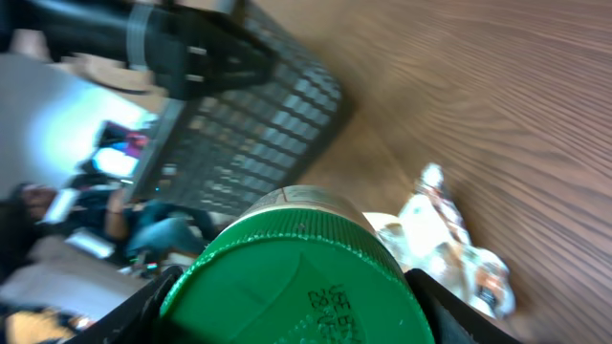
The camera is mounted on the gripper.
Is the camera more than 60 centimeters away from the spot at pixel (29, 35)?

no

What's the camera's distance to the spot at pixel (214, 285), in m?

0.069

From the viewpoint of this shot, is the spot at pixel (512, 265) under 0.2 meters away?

no

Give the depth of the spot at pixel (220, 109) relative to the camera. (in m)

0.488

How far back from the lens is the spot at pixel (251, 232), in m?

0.071

